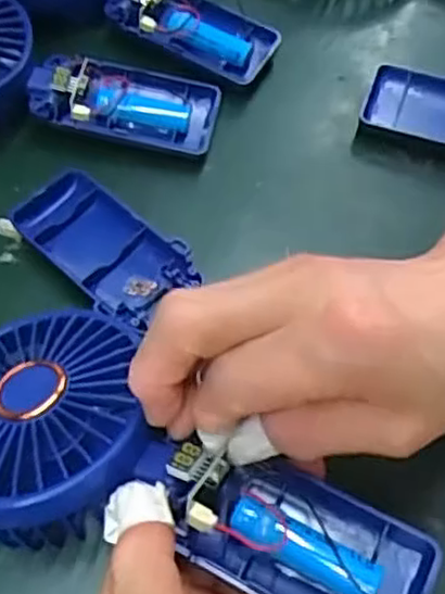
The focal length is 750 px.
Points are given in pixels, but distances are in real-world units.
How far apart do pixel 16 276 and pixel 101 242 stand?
43 millimetres

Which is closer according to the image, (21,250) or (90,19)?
(21,250)

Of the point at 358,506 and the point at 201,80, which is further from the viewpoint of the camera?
the point at 201,80

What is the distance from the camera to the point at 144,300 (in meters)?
0.336

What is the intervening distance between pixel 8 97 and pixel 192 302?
0.214m

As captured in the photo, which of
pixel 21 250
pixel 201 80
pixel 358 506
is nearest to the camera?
pixel 358 506

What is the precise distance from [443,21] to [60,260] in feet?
0.882

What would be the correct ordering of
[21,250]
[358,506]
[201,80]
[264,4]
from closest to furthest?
1. [358,506]
2. [21,250]
3. [201,80]
4. [264,4]

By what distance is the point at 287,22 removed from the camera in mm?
446

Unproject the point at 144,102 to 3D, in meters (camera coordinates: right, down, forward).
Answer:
(-0.040, -0.101, 0.380)

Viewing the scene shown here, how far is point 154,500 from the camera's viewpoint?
22.9cm

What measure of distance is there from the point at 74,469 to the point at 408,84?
275 mm

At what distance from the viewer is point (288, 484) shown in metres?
0.254

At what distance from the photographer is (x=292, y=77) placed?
417mm

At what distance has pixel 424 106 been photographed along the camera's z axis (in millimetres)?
399

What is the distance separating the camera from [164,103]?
0.382 m

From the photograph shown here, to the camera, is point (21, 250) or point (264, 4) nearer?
point (21, 250)

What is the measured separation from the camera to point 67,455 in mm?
242

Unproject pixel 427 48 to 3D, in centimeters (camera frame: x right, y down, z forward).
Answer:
(11.8, -14.4, 43.6)

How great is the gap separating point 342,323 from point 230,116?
0.222 meters

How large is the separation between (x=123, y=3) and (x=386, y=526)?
0.304 meters

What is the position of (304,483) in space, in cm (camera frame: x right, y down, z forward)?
(2.7, 6.2, 25.3)

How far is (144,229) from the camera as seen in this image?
0.344 m
